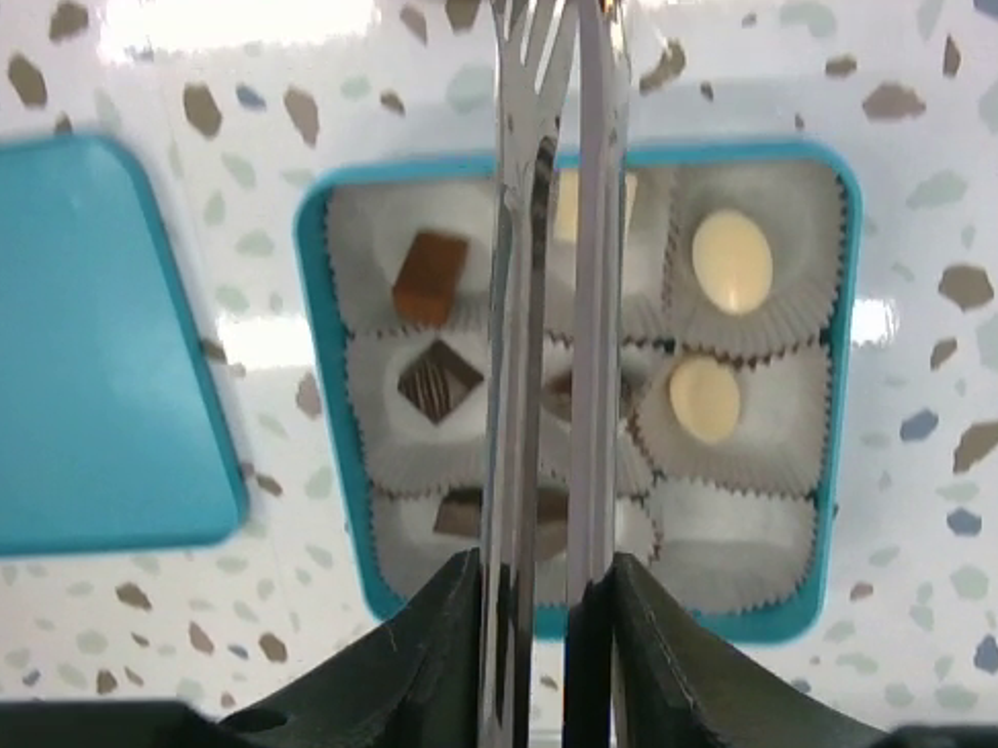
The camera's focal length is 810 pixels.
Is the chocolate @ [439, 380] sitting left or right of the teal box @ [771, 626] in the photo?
Left.
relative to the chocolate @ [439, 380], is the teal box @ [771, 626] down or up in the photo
Down.
